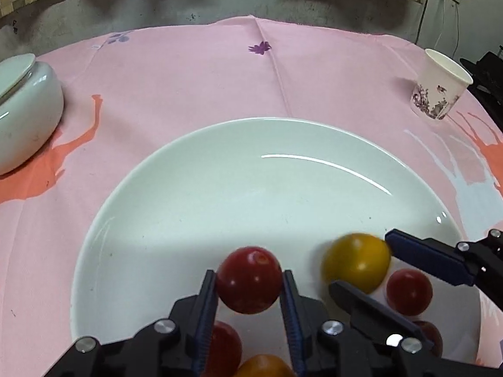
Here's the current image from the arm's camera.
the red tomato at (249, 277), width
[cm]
2.7 centimeters
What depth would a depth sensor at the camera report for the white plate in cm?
18.8 centimeters
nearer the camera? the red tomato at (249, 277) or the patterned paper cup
The red tomato
